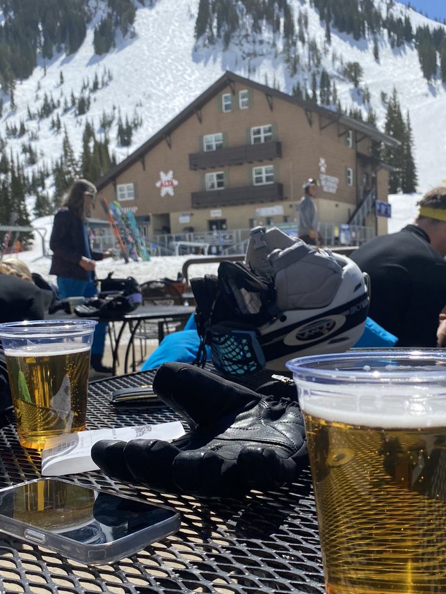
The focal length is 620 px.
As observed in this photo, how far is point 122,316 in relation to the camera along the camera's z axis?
510cm

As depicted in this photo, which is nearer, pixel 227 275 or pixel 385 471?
pixel 385 471

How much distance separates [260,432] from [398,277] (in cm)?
253

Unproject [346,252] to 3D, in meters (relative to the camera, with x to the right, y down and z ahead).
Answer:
(1.66, -0.60, 8.31)

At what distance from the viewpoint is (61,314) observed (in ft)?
17.9

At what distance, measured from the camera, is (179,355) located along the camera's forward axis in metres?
2.26

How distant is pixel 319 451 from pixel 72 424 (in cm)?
72

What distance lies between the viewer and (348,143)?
37626 millimetres

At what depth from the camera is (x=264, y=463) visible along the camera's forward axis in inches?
31.3

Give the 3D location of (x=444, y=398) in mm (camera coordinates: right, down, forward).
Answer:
(194, 89, 534)

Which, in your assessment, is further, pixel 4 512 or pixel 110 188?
pixel 110 188

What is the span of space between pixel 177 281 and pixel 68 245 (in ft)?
10.5

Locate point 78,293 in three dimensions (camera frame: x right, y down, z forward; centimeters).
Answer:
(-149, -3, 654)

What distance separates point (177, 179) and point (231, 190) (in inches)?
156

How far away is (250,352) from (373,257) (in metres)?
1.91

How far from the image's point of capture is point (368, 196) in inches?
1534

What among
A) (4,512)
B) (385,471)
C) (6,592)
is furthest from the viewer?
(4,512)

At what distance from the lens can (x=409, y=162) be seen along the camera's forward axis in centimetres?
7103

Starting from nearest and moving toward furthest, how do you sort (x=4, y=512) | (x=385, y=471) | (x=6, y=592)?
(x=385, y=471) < (x=6, y=592) < (x=4, y=512)

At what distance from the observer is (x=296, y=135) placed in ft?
119

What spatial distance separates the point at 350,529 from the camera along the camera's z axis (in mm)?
536

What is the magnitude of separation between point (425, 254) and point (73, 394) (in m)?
2.67

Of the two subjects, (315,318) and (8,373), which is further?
(315,318)
